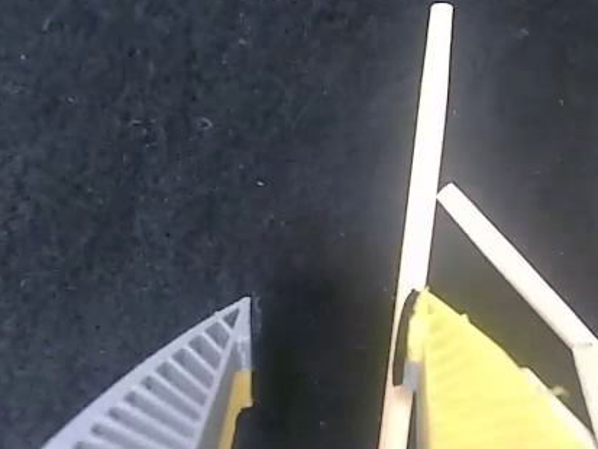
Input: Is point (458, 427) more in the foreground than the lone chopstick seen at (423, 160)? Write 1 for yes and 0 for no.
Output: 1
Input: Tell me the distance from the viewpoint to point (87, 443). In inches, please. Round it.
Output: 4in, roughly.
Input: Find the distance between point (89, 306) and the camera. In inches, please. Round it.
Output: 5in, roughly.
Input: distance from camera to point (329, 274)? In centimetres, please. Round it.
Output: That's 14cm.
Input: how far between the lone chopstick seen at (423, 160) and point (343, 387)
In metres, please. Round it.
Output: Looks like 0.05m.
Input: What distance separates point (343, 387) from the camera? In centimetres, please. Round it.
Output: About 14cm.
